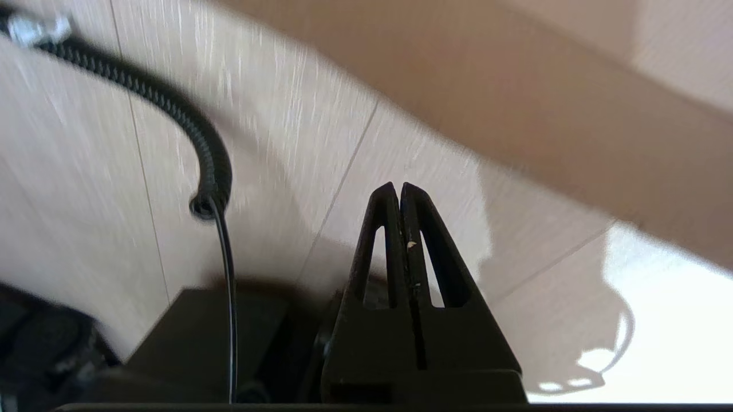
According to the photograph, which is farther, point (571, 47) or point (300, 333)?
point (300, 333)

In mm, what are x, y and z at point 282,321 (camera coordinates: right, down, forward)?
(-98, 130, 418)

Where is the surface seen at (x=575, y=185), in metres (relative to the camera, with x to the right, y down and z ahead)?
(0.141, -0.015, 0.250)

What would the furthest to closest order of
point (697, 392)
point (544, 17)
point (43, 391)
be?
point (43, 391), point (697, 392), point (544, 17)

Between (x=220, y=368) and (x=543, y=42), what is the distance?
1.332 feet

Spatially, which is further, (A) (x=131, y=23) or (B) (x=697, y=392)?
(B) (x=697, y=392)

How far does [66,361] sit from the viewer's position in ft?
2.57

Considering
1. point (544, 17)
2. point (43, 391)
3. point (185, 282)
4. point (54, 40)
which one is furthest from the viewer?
point (43, 391)

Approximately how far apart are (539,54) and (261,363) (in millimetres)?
363

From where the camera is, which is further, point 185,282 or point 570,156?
point 185,282

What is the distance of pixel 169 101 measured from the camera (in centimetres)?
26.7

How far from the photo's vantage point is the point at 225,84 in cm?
26.8

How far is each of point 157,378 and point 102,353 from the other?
2.318ft

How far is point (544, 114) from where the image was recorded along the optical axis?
0.22 meters

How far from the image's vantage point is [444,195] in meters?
0.29

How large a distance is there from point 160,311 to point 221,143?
0.53 m

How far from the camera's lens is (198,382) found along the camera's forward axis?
1.234 feet

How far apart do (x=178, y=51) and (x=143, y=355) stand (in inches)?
13.45

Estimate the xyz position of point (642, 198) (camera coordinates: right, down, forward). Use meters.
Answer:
(0.183, -0.006, 0.243)

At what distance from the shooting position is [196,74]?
0.27 m

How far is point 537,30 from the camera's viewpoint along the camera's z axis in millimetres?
196

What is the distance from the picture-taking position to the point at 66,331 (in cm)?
78.6

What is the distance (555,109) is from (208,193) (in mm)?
231
